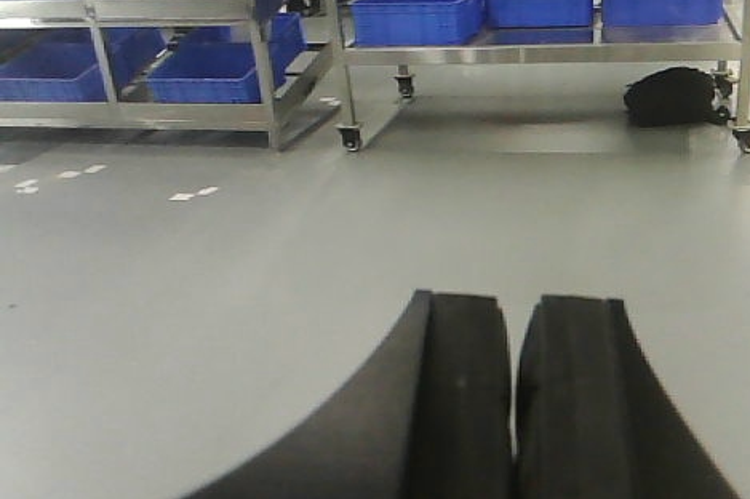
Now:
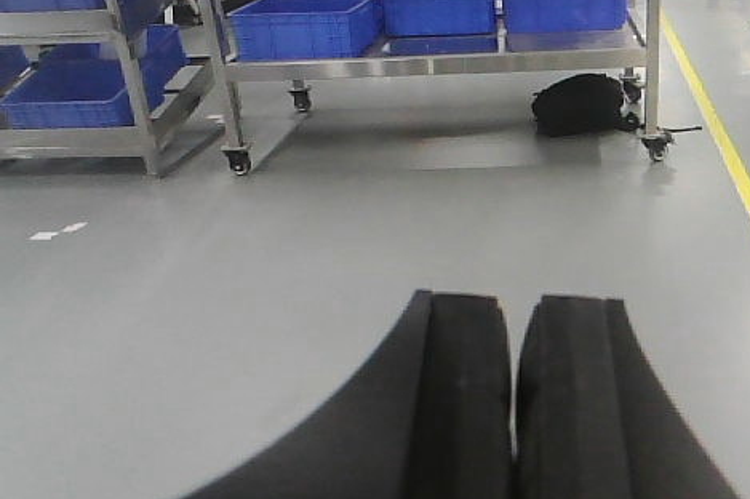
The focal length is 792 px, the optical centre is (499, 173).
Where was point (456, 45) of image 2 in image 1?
[555, 36]
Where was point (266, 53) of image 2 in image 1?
[380, 40]
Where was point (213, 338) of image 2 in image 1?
[324, 301]
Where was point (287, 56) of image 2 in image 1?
[399, 43]
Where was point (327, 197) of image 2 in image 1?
[425, 179]
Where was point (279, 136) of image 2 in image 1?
[385, 118]
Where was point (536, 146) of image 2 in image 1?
[626, 135]
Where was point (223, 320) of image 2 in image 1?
[333, 286]
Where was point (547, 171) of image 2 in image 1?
[639, 163]
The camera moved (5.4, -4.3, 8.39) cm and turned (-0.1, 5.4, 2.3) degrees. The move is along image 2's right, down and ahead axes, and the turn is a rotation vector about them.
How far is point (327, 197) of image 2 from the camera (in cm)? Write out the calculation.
Match in image 1: (425, 179)
Lens distortion: small
Corrected for the turn = (425, 179) rotated by (0.1, -5.4, -2.3) degrees = (349, 182)
Parallax in x = 349 - 327 = 22 px
Pixels from centre = 349 - 499 = -150 px
Depth = (focal length · move right - pixels from centre · move ahead) / parallax = (792 · 5.4 - (-150) · 8.39) / 22 = (4276.8 - (-1258.5)) / 22 = 5535.3 / 22 = 251.6 cm
